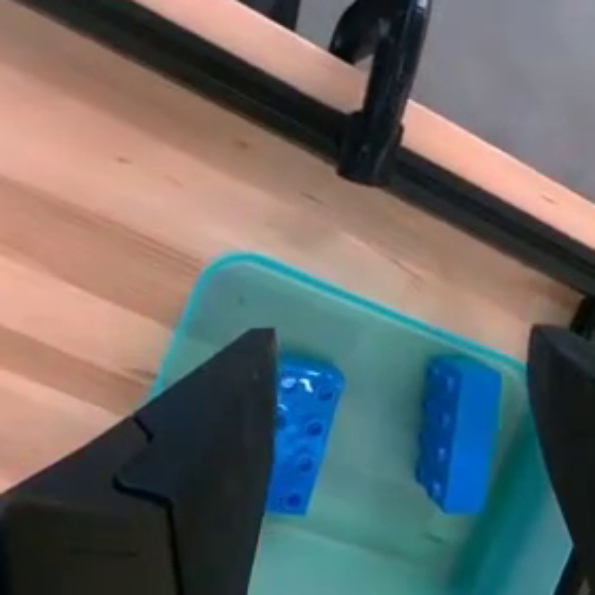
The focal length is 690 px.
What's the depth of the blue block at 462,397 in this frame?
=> approx. 31.1 centimeters
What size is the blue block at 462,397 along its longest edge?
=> approx. 6.8 centimeters
